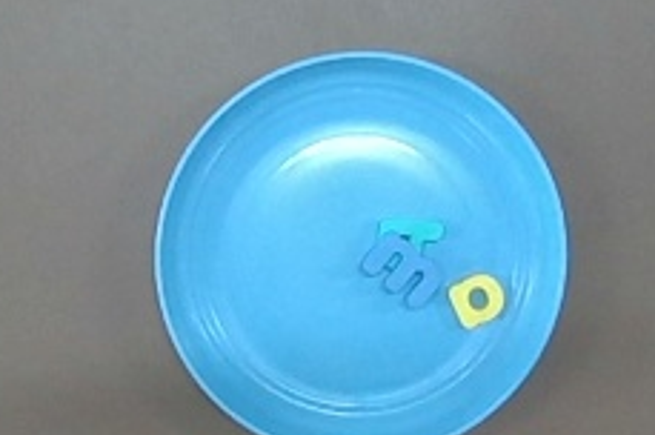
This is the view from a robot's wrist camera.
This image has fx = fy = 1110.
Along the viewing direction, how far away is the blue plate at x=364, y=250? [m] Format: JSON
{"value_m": 0.548}

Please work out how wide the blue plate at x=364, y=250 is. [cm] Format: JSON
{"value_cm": 19.5}

